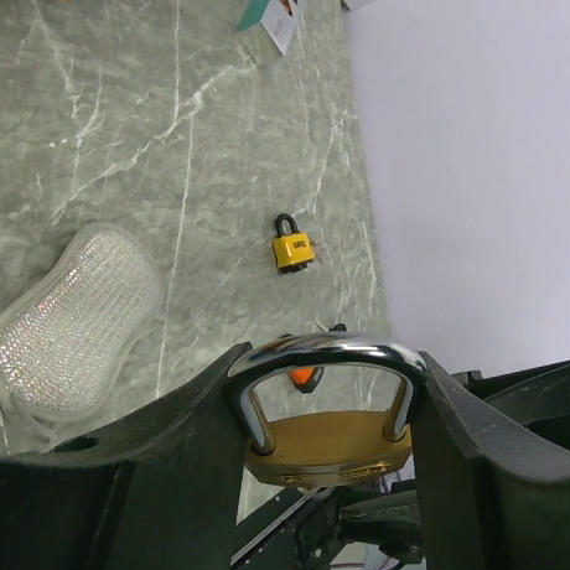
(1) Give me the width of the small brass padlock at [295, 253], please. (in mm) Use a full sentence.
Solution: The span of the small brass padlock at [295, 253] from edge to edge is 45 mm.
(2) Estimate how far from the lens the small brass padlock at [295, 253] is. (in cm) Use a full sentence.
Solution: The small brass padlock at [295, 253] sits 57.2 cm from the camera.
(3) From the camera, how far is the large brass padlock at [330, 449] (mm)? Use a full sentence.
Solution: From the viewpoint of this photo, the large brass padlock at [330, 449] is 148 mm away.
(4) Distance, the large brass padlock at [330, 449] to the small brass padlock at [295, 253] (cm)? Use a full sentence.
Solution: The distance from the large brass padlock at [330, 449] to the small brass padlock at [295, 253] is 44.1 cm.
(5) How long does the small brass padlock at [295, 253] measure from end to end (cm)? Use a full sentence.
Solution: Based on the photo, the length of the small brass padlock at [295, 253] is estimated at 7.2 cm.
